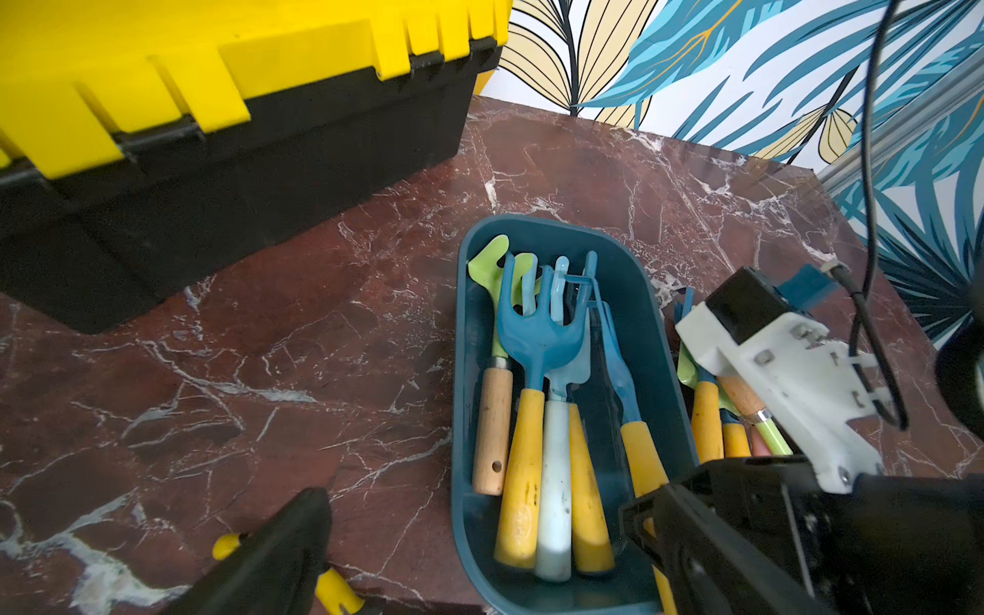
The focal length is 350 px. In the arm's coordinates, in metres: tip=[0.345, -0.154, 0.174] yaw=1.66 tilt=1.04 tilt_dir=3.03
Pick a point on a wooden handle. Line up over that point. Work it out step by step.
Wooden handle: at (497, 378)
Going straight down, the gripper lands at: (415, 515)
Error right in the image ~ 0.048 m
Error up in the image ~ 0.082 m
Image right, in the arm's axes = (cos(yaw), sin(yaw)) = (cos(1.66), sin(1.66)) = (-0.089, 0.996)
Image up, in the arm's axes = (-sin(yaw), cos(yaw)) = (-0.996, -0.089)
Move = error right * image right + error up * image up = 0.048 * (-0.089, 0.996) + 0.082 * (-0.996, -0.089) = (-0.086, 0.041) m
Target = tip + move = (0.345, -0.154) + (-0.086, 0.041) = (0.259, -0.113) m
Length of the move = sqrt((-0.086)**2 + 0.041**2) = 0.095 m
Already lined up (within 0.02 m)? 0.095 >= 0.02, so no
